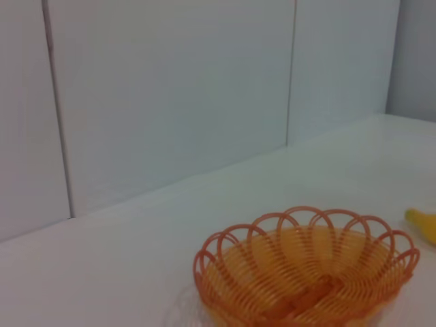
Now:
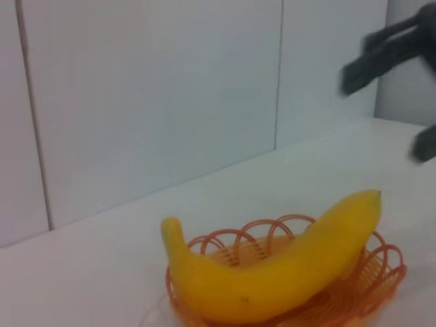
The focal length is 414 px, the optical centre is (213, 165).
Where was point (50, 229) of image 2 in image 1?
[72, 216]
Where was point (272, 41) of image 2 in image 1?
[284, 38]
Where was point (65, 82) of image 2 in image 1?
[86, 77]
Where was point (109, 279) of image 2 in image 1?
[128, 263]
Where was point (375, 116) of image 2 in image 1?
[386, 111]
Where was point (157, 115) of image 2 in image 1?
[172, 109]
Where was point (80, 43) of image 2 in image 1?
[101, 39]
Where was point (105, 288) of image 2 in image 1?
[125, 270]
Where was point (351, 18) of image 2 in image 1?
[362, 15]
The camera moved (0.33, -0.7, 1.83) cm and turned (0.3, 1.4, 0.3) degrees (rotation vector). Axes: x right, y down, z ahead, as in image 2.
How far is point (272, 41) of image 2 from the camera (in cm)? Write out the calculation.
Match in image 1: (284, 38)
Lens distortion: small
Corrected for the turn = (284, 38) rotated by (-0.3, -1.4, -0.3) degrees = (273, 41)
Disparity in x = 273 - 272 = 1 px, too small to triangulate
Depth by eye ≈ 61.4 cm
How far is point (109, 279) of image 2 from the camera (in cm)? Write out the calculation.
Match in image 1: (128, 263)
Lens distortion: small
Corrected for the turn = (128, 263) rotated by (-0.3, -1.4, -0.3) degrees = (118, 266)
Disparity in y = 266 - 279 = -13 px
Pixels from centre = 266 - 165 = 101 px
Depth = (focal length · move down - pixels from centre · move ahead) / disparity = (414 · (-0.7) - 101 · 1.83) / (-13) = (-289.8 - 184.83) / (-13) = -474.63 / (-13) = 36.5 cm
